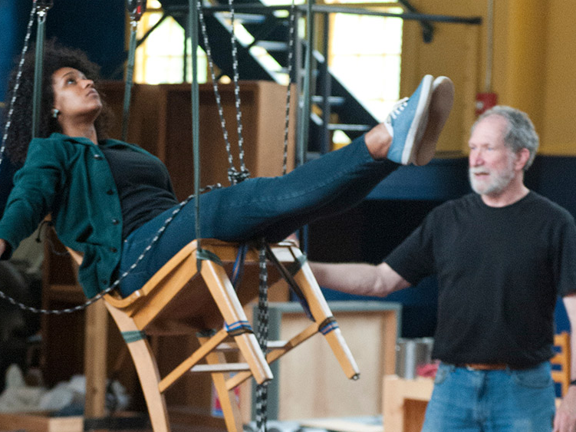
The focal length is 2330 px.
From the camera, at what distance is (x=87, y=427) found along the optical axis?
44.4ft

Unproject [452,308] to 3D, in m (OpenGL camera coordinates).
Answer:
(0.42, -0.24, -6.00)

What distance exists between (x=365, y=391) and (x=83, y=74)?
601 centimetres

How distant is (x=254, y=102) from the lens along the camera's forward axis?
1348 cm

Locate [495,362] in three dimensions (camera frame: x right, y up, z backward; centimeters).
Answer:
(51, -36, -574)

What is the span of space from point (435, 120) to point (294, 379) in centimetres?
703

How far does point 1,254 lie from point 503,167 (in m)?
1.31

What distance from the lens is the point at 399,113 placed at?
4798 millimetres

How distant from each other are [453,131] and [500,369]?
9201 millimetres

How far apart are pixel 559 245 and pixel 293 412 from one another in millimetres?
6168

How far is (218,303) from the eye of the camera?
5370mm

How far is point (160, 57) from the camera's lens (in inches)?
741

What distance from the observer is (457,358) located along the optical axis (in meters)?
5.84

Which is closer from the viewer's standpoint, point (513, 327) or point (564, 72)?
point (513, 327)

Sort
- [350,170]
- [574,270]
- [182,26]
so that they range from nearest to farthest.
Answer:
1. [350,170]
2. [574,270]
3. [182,26]

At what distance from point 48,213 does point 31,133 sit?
0.89 m

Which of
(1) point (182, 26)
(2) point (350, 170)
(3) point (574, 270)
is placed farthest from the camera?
(1) point (182, 26)

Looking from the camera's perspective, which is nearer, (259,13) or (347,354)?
(347,354)

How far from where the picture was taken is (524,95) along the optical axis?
14.5 metres

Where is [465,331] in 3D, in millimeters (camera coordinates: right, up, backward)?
(445, -288, -5845)

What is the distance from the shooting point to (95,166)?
6041mm

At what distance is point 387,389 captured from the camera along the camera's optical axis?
9157 mm

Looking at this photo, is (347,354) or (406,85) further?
(406,85)
